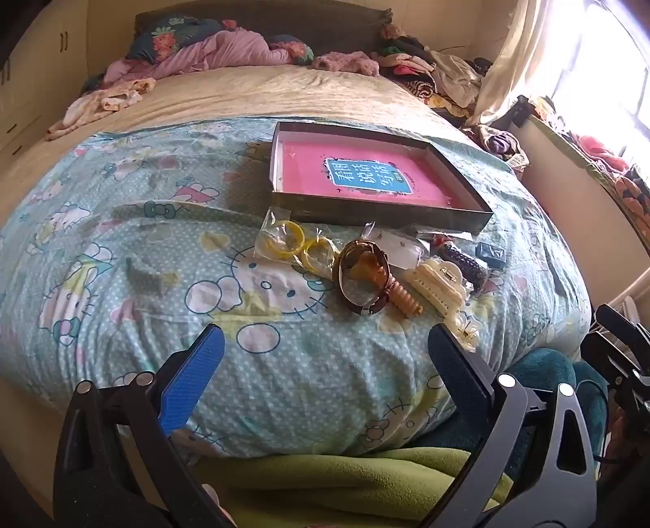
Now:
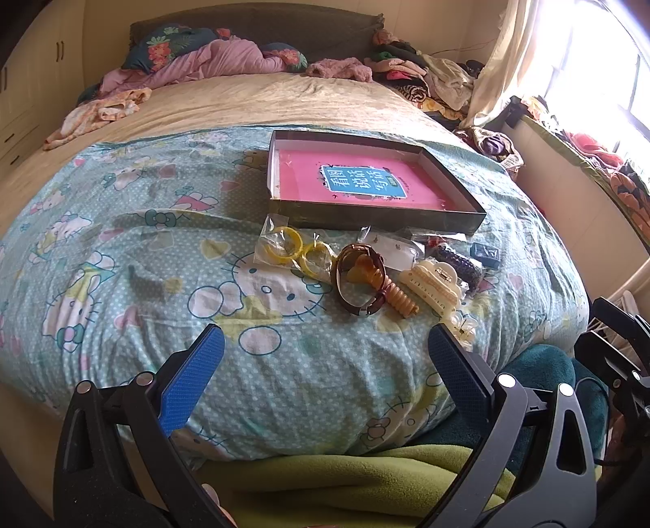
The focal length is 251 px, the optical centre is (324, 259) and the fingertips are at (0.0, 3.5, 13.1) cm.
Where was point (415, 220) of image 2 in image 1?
[421, 217]
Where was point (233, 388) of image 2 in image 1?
[229, 386]
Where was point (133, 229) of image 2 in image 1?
[131, 221]
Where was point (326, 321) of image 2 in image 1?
[326, 319]
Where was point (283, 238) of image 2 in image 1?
[284, 232]
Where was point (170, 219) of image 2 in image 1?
[169, 211]
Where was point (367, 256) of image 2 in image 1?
[370, 253]
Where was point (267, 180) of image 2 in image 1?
[270, 172]
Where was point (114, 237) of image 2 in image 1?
[112, 228]
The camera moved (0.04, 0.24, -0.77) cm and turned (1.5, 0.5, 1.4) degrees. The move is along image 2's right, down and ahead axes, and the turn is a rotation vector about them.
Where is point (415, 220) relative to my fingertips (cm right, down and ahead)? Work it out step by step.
Match in image 1: (421, 217)
Lens distortion: small
Without the rotation = (421, 217) rotated by (-1.5, -0.5, -1.4) degrees = (417, 222)
Disparity in x = 417 - 415 = 2 px, too small to triangulate
Depth by eye: about 28.8 cm
Right of the camera: about 11.1 cm
Down from the camera: about -4.7 cm
From the fingertips = (right, down, depth) - fingertips = (11.1, -4.7, 28.8) - (0.0, 3.5, 13.1) = (11.1, -8.2, 15.7) cm
Between the fingers? no
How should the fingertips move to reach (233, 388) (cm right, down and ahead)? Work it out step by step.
Match in image 1: (229, 386)
Lens distortion: too large to triangulate
Depth by eye: about 17.2 cm
Right of the camera: about -7.3 cm
Down from the camera: about 10.4 cm
From the fingertips = (right, down, depth) - fingertips = (-7.3, 10.4, 17.2) - (0.0, 3.5, 13.1) = (-7.3, 6.9, 4.1) cm
Between the fingers? no
